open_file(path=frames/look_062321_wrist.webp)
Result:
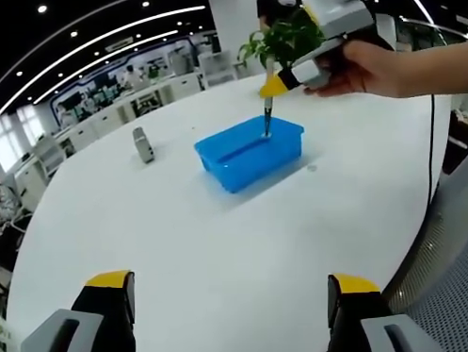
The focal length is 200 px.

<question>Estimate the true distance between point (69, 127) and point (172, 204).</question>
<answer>Estimated: 555.2 cm.</answer>
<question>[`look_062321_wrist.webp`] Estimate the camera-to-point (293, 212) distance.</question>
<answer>Somewhere near 25.0 cm.</answer>
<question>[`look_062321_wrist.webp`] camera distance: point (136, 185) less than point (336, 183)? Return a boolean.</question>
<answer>false</answer>
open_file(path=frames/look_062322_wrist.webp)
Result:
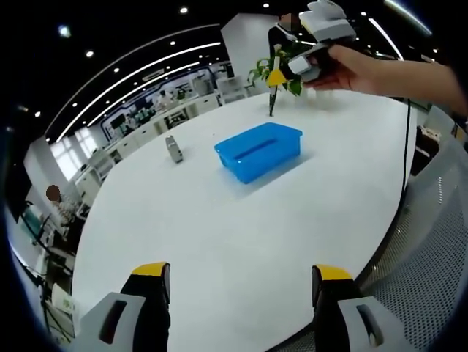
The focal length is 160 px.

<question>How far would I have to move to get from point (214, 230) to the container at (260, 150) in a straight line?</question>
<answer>That's roughly 23.0 cm.</answer>
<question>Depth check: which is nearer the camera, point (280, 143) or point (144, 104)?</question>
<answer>Looks like point (280, 143).</answer>
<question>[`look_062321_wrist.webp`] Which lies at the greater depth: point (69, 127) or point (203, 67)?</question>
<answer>It's point (69, 127).</answer>
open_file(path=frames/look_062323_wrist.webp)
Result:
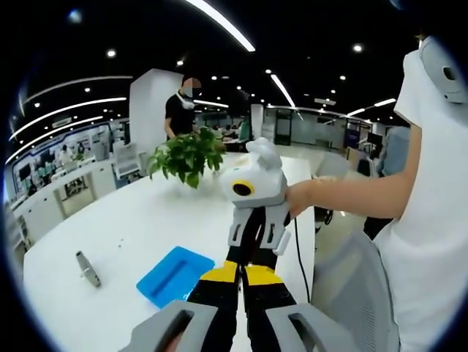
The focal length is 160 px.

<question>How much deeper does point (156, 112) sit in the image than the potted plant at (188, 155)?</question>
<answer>By about 168.9 cm.</answer>
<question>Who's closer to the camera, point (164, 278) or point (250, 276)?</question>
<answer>It looks like point (250, 276) is nearer.</answer>
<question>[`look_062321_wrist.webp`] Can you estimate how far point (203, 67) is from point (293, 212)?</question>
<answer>Roughly 276.8 cm in a straight line.</answer>
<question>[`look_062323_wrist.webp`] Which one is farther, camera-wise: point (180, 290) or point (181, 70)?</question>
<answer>Point (181, 70) is the farther one.</answer>
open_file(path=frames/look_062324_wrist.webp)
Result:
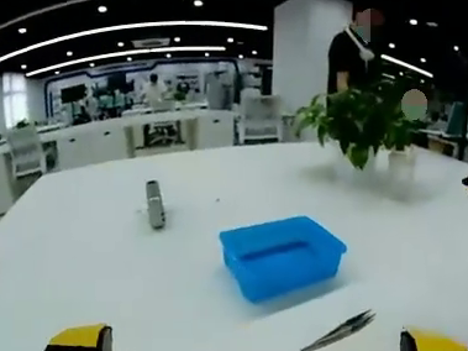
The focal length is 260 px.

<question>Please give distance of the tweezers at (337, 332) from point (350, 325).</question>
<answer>I get 2.2 cm.</answer>
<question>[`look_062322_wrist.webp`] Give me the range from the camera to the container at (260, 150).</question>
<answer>About 37.5 cm.</answer>
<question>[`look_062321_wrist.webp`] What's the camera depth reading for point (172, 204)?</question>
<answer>Close to 32.0 cm.</answer>
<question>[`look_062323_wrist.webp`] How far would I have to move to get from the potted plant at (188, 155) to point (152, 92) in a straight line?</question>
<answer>approx 267.8 cm</answer>
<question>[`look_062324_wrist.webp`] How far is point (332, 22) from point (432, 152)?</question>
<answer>Best guess: 226.7 cm.</answer>
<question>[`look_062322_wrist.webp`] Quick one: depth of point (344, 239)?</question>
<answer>16.6 cm, roughly.</answer>
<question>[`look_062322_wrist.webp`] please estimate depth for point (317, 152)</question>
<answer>Around 31.6 cm.</answer>
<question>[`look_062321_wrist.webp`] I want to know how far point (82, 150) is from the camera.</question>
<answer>82.7 cm or so.</answer>
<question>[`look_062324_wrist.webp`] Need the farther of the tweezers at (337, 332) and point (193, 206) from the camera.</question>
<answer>It's point (193, 206).</answer>
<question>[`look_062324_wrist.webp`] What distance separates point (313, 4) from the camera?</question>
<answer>It's 260.7 cm away.</answer>
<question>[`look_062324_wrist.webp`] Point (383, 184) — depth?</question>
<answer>Estimated at 75.6 cm.</answer>
